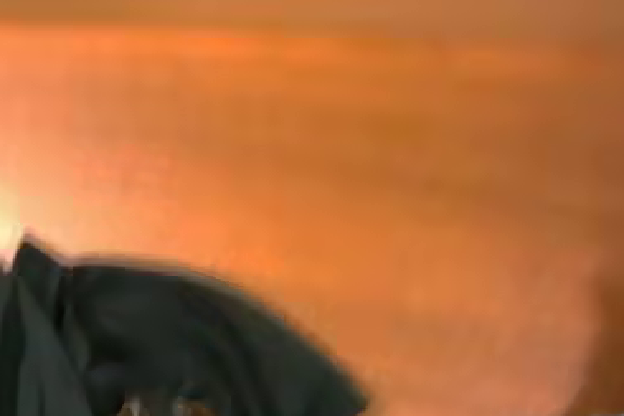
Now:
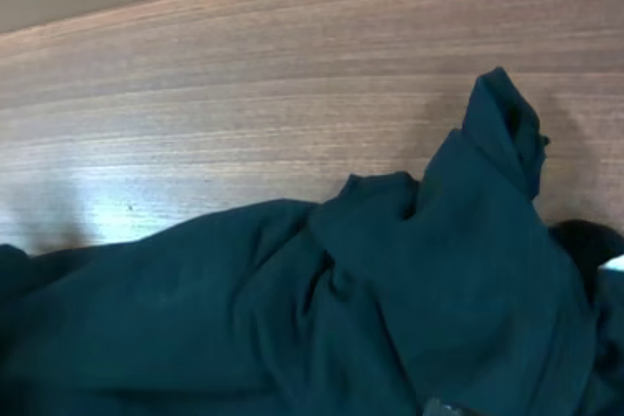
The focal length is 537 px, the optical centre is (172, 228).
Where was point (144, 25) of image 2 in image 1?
[26, 53]
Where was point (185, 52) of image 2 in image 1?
[72, 94]
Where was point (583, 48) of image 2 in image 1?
[478, 177]
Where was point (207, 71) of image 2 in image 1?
[95, 123]
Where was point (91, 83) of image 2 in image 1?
out of view
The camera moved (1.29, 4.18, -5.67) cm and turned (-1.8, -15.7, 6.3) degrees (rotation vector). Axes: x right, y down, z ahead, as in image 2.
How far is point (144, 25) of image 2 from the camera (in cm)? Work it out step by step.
Match in image 1: (26, 53)
Lens distortion: small
Corrected for the turn = (26, 53) rotated by (1.8, 15.7, -6.3) degrees = (157, 50)
Disparity in y = 50 - 25 = 25 px
Pixels from centre = 50 - 228 = -178 px
Depth = (focal length × move down - pixels from centre × move ahead) / disparity = (537 × 4.18 - (-178) × (-5.67)) / 25 = (2244.66 - 1009.26) / 25 = 1235.4 / 25 = 49.4 cm
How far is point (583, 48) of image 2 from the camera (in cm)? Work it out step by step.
Match in image 1: (478, 177)
Lens distortion: small
Corrected for the turn = (478, 177) rotated by (1.8, 15.7, -6.3) degrees = (707, 95)
Disparity in x = 707 - 583 = 124 px
Pixels from centre = 707 - 172 = 535 px
Depth = (focal length × move right - pixels from centre × move ahead) / disparity = (537 × 1.29 - 535 × (-5.67)) / 124 = (692.73 - (-3033.45)) / 124 = 3726.18 / 124 = 30.0 cm
